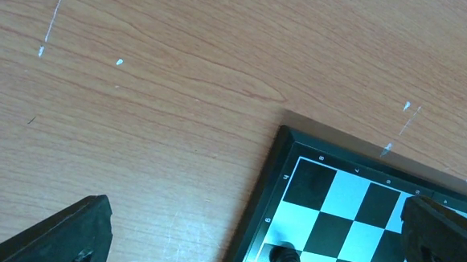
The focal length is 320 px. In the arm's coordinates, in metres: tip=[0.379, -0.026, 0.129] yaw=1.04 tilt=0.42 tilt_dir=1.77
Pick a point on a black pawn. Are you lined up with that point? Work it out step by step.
Black pawn: at (284, 259)
Where the gripper would land: (200, 128)
Offset right in the image ~ 0.051 m
Offset up in the image ~ -0.091 m
Image right, in the arm's axes = (cos(yaw), sin(yaw)) = (cos(1.04), sin(1.04)) = (0.506, 0.862)
Image up, in the arm's axes = (-sin(yaw), cos(yaw)) = (-0.862, 0.506)
Move = offset right * image right + offset up * image up = 0.051 * (0.506, 0.862) + (-0.091) * (-0.862, 0.506) = (0.104, -0.002) m
New position = tip + move = (0.379, -0.026) + (0.104, -0.002) = (0.483, -0.028) m
Length of the move = sqrt(0.104**2 + (-0.002)**2) = 0.104 m
Lined up (within 0.02 m)? 0.104 >= 0.02, so no
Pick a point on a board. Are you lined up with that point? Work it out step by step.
Board: at (325, 201)
Where the gripper would land: (200, 128)
Offset right in the image ~ 0.084 m
Offset up in the image ~ -0.055 m
Image right, in the arm's axes = (cos(yaw), sin(yaw)) = (cos(1.04), sin(1.04)) = (0.506, 0.862)
Image up, in the arm's axes = (-sin(yaw), cos(yaw)) = (-0.862, 0.506)
Move = offset right * image right + offset up * image up = 0.084 * (0.506, 0.862) + (-0.055) * (-0.862, 0.506) = (0.090, 0.045) m
New position = tip + move = (0.379, -0.026) + (0.090, 0.045) = (0.469, 0.019) m
Length of the move = sqrt(0.090**2 + 0.045**2) = 0.101 m
Lined up (within 0.02 m)? 0.101 >= 0.02, so no
